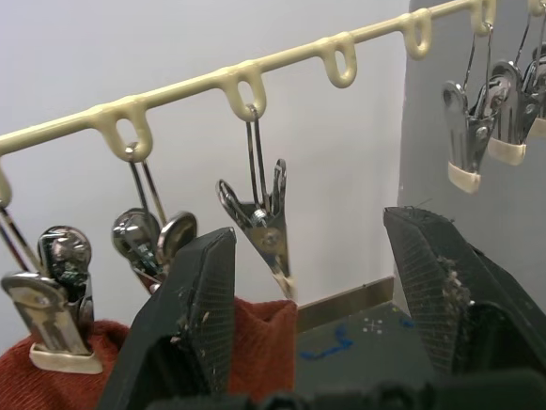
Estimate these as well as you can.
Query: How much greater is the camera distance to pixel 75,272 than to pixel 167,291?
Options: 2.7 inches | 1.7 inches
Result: 2.7 inches
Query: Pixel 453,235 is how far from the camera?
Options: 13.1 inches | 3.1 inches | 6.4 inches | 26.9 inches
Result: 3.1 inches
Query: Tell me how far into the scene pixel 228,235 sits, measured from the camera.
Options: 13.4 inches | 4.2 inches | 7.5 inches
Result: 4.2 inches
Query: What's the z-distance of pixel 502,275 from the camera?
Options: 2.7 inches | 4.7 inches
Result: 2.7 inches
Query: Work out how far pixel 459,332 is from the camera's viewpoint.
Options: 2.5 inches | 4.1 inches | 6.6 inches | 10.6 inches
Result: 2.5 inches
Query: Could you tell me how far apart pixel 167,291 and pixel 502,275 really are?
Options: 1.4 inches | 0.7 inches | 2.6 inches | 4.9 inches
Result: 2.6 inches
